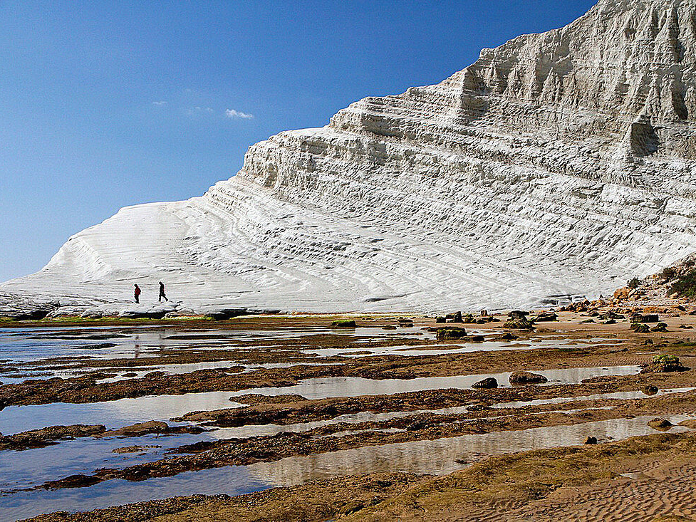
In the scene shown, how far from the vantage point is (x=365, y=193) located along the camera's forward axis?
50.9 m

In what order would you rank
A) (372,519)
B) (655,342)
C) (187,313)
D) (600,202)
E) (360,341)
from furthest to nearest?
(600,202) → (187,313) → (360,341) → (655,342) → (372,519)

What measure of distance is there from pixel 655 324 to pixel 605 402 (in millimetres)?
15168

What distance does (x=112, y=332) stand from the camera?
909 inches

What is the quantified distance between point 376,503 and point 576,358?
8974 millimetres

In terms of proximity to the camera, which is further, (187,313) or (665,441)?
(187,313)

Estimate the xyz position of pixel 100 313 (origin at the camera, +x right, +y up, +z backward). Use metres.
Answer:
(-13.68, -2.91, -31.47)

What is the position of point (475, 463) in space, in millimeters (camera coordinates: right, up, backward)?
(1081, -1720, -4787)

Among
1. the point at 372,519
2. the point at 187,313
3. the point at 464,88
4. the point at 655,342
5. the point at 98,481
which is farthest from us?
the point at 464,88

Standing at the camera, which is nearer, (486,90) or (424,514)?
(424,514)

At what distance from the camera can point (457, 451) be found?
17.0 ft

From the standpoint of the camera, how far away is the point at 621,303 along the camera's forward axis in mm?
29034

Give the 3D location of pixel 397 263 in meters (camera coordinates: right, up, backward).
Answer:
(3.64, -0.21, -41.30)

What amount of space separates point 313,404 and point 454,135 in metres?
45.7

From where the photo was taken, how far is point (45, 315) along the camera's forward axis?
1269 inches

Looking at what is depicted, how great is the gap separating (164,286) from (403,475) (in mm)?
39324

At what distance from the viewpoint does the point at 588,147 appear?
45.2 m

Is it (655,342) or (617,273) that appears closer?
(655,342)

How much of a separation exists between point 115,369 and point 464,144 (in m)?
42.5

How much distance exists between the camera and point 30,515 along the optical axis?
12.8 ft

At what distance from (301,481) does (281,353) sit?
9.37 m

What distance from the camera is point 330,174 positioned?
53.8 meters

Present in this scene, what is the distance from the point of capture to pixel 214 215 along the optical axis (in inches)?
2355
